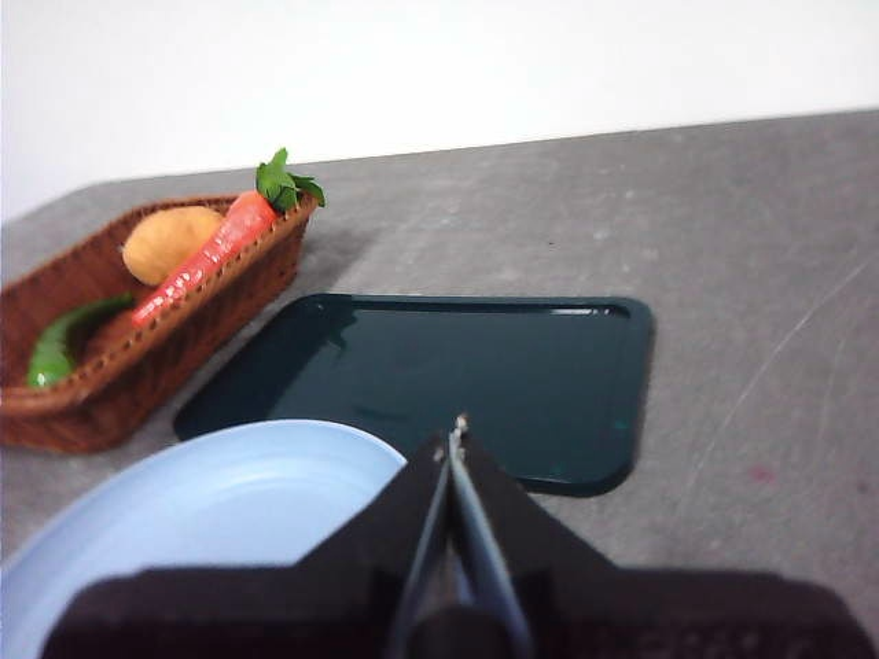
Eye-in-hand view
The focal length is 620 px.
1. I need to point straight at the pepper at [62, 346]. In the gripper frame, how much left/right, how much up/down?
It's 26.4 cm left and 9.3 cm down.
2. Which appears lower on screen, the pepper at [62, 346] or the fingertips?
The fingertips are lower in the picture.
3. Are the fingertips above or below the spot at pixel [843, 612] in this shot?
The fingertips appear above the spot at pixel [843, 612] in the shot.
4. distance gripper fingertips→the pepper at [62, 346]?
About 40.0 cm straight-line.
